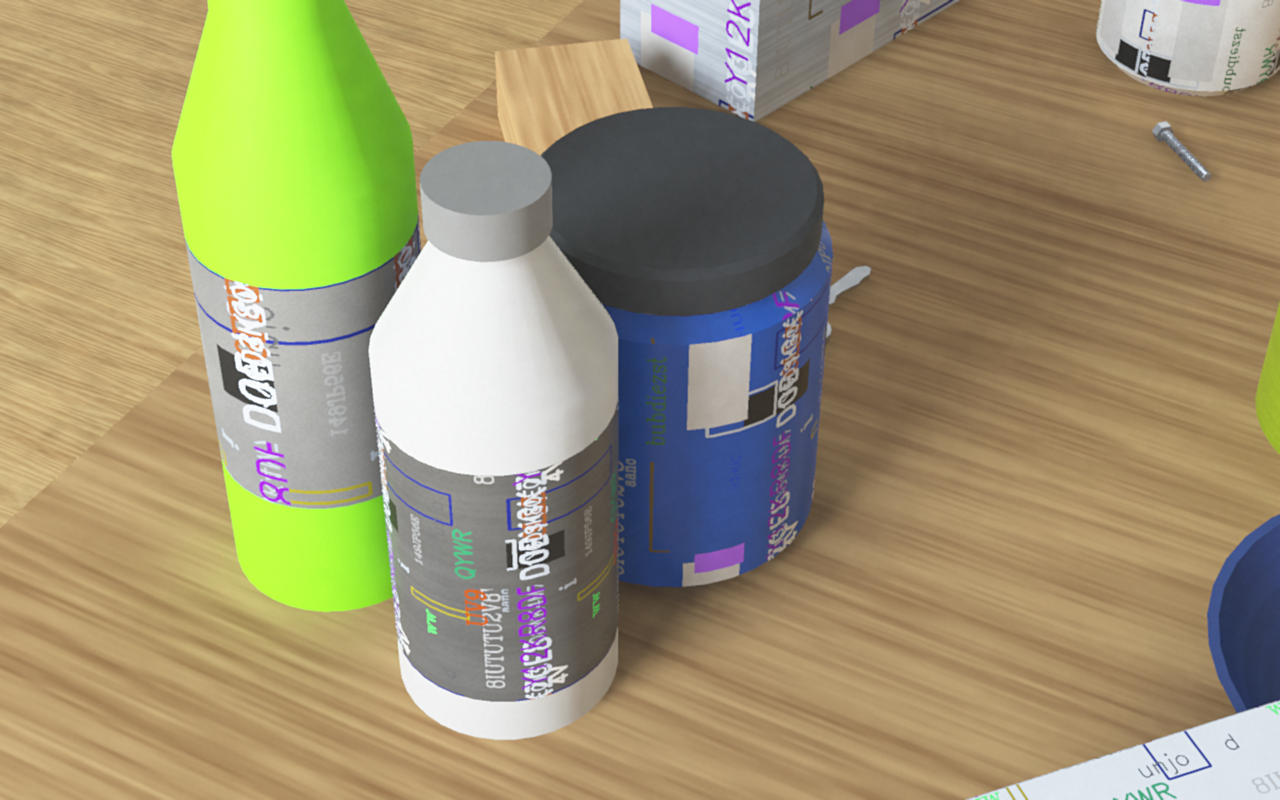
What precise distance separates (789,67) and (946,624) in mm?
273

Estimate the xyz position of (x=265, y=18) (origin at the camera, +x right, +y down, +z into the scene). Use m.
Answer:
(-0.087, -0.089, 0.488)

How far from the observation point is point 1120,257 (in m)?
0.726

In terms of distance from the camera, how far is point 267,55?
1.616ft

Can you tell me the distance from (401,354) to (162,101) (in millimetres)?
1712

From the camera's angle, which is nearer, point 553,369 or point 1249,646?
point 553,369

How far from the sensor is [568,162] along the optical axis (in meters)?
0.566

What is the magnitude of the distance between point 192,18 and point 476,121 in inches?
61.07

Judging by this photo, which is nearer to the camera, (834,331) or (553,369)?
(553,369)

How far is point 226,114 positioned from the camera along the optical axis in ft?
1.642

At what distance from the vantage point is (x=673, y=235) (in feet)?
1.774

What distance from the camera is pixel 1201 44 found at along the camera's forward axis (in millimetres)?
784

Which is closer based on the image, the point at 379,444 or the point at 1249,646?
the point at 379,444

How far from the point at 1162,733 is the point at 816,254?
159 mm

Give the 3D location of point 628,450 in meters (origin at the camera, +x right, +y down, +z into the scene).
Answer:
(-0.003, 0.014, 0.564)

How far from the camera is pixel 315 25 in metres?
0.494

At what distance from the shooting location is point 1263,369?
0.660 metres
